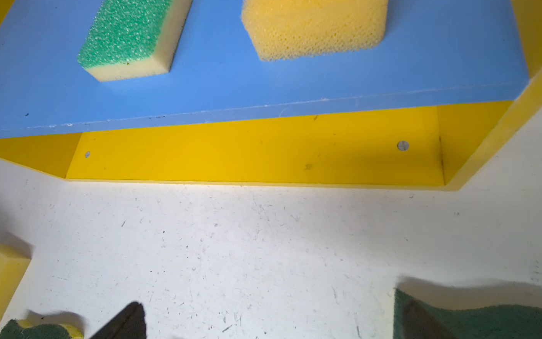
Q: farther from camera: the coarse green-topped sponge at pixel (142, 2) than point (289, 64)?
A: Yes.
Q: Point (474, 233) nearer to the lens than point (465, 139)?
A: No.
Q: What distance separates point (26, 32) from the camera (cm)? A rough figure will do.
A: Approximately 29 centimeters.
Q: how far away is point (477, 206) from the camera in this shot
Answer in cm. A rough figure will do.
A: Approximately 21 centimeters.
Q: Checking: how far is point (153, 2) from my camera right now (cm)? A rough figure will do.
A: Approximately 18 centimeters.
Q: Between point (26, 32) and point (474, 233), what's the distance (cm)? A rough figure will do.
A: Approximately 48 centimeters.
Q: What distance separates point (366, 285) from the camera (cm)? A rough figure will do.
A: Approximately 22 centimeters.
